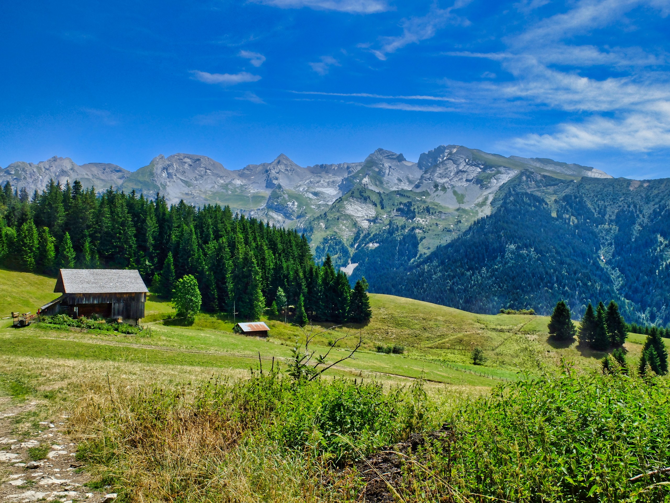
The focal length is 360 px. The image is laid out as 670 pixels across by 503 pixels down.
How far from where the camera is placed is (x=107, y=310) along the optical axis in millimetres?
54094

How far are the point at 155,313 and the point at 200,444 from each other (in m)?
75.5

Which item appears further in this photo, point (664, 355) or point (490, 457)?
point (664, 355)

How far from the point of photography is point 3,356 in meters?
25.3

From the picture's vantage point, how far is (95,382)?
1416 cm

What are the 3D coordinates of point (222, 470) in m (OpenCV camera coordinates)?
(-2.13, 4.16, 6.82)

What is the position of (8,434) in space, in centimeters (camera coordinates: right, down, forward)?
(-915, 513, 1006)

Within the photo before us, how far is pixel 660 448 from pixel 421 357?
2669 inches

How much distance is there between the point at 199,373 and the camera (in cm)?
2467

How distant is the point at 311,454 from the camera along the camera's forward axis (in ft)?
24.3

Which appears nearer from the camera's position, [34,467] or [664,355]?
[34,467]

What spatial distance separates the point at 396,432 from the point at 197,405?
5.43 meters

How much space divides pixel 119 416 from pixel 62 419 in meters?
3.97

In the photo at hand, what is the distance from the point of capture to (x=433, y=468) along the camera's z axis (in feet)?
22.5

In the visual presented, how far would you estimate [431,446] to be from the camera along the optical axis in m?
8.34

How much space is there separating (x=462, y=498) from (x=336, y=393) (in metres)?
4.82

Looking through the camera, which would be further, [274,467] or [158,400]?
[158,400]

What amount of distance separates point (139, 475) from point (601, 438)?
860 cm

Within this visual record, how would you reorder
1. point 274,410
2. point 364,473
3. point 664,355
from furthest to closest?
1. point 664,355
2. point 274,410
3. point 364,473

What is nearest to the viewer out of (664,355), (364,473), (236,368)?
(364,473)

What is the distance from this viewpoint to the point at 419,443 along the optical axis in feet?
28.3

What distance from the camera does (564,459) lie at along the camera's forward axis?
5.12 meters

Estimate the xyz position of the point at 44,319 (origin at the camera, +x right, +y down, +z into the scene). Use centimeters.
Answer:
(-3743, 880, 4634)
